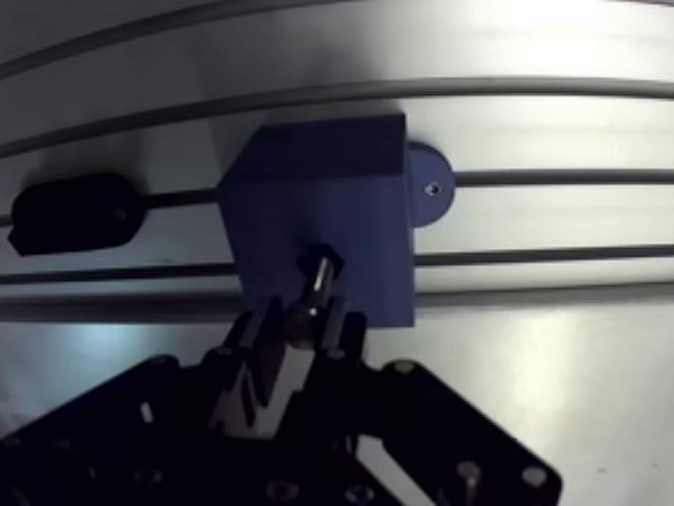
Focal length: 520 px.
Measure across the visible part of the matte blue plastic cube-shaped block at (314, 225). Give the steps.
Physical size ≈ 7.4 cm
Edges: (228, 231), (409, 220)
Size in the image = √((409 - 228)² + (231 - 220)²) = 181 px
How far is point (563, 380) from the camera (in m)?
0.335
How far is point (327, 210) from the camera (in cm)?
19.7
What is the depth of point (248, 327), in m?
0.153
